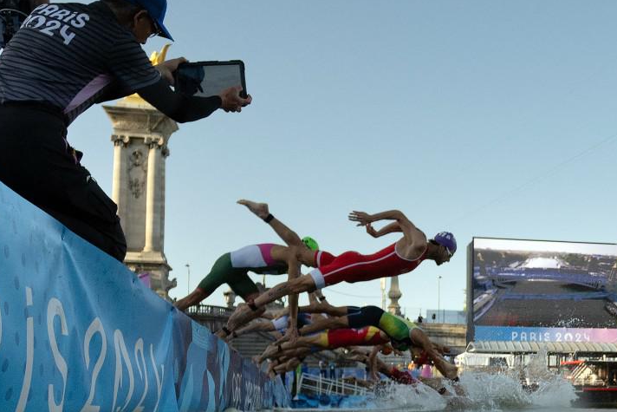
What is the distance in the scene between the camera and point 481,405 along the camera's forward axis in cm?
1200

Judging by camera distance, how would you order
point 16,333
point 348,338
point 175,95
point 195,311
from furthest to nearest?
1. point 195,311
2. point 348,338
3. point 175,95
4. point 16,333

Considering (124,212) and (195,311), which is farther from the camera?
(195,311)

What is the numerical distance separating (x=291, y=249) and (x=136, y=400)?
22.1ft

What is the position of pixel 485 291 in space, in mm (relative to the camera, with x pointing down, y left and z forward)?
(4222, -8805, 47139)

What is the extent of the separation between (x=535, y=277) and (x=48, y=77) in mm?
45660

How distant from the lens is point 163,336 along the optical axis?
525 centimetres

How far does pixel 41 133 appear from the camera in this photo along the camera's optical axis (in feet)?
12.1

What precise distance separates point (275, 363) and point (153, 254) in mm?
21222

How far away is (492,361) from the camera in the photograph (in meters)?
37.3

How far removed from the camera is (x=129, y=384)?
4.33 m

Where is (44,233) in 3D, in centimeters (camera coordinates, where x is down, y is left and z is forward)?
(10, 93, 335)

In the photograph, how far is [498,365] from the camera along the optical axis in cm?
2975

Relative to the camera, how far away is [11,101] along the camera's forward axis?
3674 mm

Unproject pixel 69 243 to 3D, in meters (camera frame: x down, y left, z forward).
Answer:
(0.14, 0.92, 3.64)

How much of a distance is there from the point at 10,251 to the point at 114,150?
34798mm

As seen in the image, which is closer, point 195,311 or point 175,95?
point 175,95

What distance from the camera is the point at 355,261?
11003 mm

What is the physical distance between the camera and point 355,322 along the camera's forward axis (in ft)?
43.8

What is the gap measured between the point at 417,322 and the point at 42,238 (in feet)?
199

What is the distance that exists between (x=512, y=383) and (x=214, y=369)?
26.2 ft

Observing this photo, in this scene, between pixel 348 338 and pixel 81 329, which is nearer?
pixel 81 329

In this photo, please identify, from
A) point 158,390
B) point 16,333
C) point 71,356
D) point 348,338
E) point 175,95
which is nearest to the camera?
point 16,333
